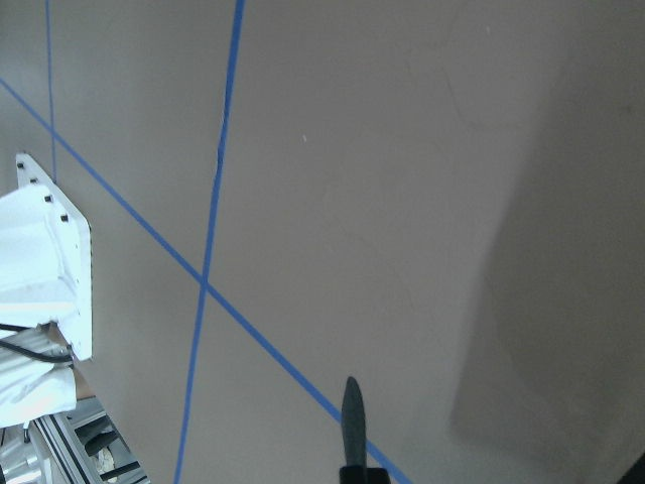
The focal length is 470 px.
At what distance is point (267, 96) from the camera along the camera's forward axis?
339 millimetres

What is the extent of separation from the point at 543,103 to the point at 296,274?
0.21 m

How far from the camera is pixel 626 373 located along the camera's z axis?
0.20m

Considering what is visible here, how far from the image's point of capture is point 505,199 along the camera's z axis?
0.23 meters

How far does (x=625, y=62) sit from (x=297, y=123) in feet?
0.64

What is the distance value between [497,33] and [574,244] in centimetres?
10.2

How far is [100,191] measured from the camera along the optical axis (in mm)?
584

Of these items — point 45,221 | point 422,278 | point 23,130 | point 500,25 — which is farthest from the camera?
point 23,130

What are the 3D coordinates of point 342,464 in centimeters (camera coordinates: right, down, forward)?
(1.5, 17.0, 35.3)

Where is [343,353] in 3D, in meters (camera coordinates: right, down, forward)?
(0.014, 0.080, 0.330)

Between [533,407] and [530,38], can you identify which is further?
[533,407]

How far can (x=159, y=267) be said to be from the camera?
510 millimetres

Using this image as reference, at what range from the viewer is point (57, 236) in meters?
0.69

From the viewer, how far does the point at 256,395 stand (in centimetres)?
42.3

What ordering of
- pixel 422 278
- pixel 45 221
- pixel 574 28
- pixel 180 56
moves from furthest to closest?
pixel 45 221 → pixel 180 56 → pixel 422 278 → pixel 574 28

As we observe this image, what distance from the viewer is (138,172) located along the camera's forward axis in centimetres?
50.5

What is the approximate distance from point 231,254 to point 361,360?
15.7 cm

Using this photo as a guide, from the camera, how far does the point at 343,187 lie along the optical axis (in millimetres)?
301

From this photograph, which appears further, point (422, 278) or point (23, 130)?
point (23, 130)

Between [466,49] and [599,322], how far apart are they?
0.461 ft

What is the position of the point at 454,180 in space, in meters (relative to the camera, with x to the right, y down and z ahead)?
(0.069, -0.031, 0.244)

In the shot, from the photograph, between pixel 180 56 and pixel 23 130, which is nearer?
pixel 180 56

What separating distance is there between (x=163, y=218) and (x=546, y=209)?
14.96 inches
